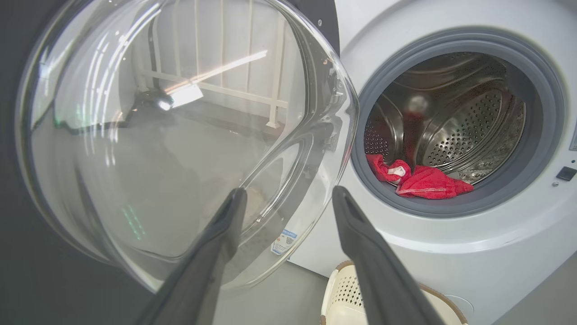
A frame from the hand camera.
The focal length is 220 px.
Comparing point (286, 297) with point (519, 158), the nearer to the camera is point (519, 158).
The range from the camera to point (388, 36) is 0.36m.
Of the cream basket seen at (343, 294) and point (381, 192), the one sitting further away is the cream basket seen at (343, 294).
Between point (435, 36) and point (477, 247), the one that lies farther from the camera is point (477, 247).
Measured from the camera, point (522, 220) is 0.38m away.
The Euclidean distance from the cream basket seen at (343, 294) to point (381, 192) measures 0.28m.
